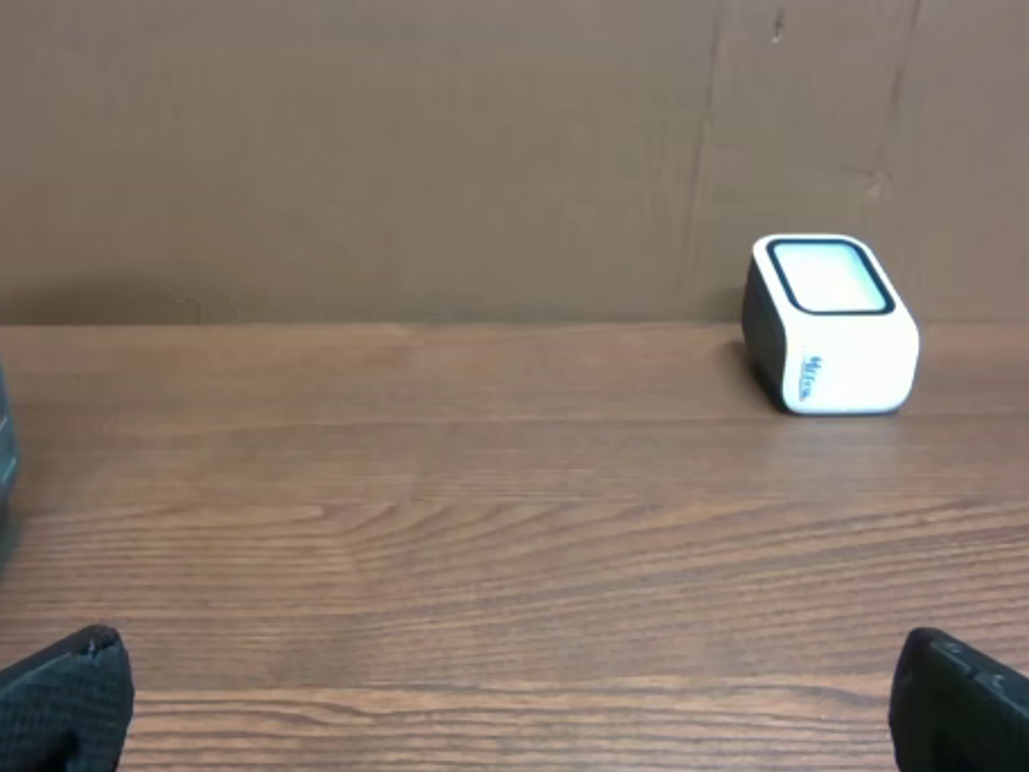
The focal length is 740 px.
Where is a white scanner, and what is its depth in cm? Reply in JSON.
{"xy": [831, 357], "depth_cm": 46.4}
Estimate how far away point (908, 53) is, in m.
0.528
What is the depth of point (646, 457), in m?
0.446
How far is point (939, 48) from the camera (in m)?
0.527
